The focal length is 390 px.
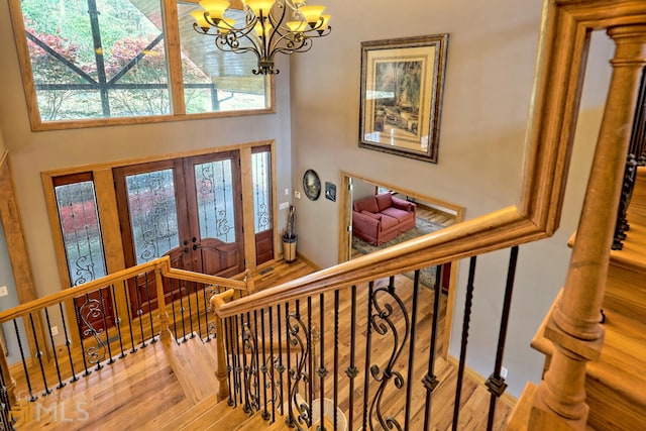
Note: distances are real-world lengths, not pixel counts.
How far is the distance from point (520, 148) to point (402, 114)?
1.43 metres

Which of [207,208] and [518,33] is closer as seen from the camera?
[518,33]

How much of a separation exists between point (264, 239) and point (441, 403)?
376 cm

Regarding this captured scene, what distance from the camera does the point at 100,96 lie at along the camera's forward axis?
176 inches

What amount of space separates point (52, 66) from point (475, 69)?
4330mm

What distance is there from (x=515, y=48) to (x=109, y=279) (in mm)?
4039

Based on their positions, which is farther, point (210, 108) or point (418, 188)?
point (210, 108)

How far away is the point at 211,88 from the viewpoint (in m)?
5.33

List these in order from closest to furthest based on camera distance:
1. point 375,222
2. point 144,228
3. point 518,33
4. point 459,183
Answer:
point 518,33 < point 459,183 < point 144,228 < point 375,222

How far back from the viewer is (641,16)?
50cm

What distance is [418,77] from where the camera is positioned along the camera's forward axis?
4.16 m

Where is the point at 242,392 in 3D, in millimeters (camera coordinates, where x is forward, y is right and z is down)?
(3061, -634, 1396)

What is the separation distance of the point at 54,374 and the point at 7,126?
2.80m

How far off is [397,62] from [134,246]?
4027 mm

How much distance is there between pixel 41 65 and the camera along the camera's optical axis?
404 cm

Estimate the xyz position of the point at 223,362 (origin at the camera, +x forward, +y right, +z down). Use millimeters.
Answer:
(2863, -735, 1090)

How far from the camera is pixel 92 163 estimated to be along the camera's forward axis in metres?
4.50

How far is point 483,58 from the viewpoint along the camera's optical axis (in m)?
3.57

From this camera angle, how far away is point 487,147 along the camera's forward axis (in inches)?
146

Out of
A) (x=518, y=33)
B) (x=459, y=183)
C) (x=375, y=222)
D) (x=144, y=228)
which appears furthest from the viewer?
(x=375, y=222)

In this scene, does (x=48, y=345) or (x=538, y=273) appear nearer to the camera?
(x=538, y=273)

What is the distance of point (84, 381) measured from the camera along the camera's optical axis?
3.37m

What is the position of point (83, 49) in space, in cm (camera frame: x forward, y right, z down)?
(424, -263, -181)
